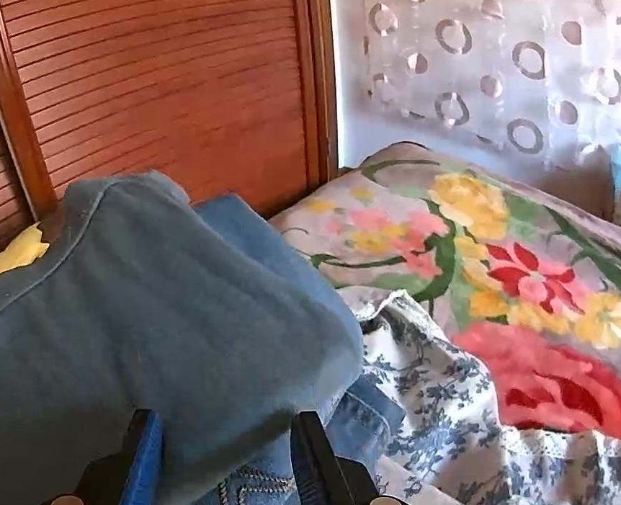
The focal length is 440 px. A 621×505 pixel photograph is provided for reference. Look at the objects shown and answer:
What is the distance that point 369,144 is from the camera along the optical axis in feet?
7.204

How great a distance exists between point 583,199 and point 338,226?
1335mm

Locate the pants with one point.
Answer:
(57,339)

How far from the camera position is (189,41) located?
0.775 m

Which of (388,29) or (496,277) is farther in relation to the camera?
(388,29)

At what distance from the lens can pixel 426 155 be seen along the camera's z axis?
120.1cm

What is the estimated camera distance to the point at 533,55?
4.963 feet

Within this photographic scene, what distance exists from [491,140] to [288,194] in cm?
109.6

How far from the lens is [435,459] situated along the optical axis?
1.647ft

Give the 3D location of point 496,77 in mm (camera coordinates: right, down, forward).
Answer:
(800, -739, 1658)

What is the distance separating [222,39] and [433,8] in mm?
1256

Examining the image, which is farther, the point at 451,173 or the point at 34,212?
the point at 451,173

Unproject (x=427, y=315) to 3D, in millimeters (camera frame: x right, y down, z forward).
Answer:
(176, 89, 646)

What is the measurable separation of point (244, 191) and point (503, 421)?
0.760 metres

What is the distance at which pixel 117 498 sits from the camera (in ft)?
0.229

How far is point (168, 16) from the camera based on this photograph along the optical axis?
28.27 inches

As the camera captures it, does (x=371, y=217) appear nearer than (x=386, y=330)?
No

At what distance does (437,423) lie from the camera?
513 millimetres
